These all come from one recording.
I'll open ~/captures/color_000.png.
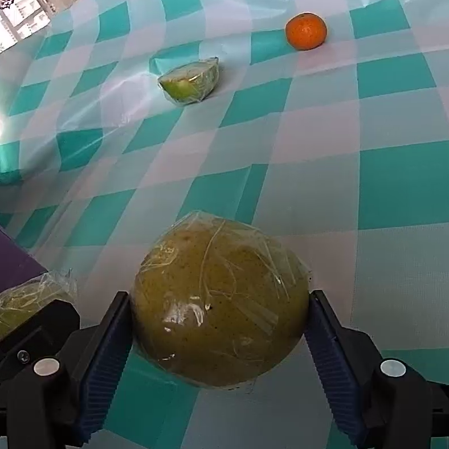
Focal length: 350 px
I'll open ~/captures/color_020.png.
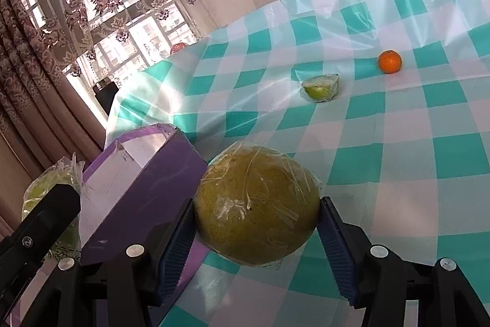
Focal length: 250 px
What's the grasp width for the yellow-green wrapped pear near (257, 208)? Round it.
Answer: 6 cm
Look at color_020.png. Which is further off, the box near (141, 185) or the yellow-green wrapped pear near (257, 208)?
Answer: The box
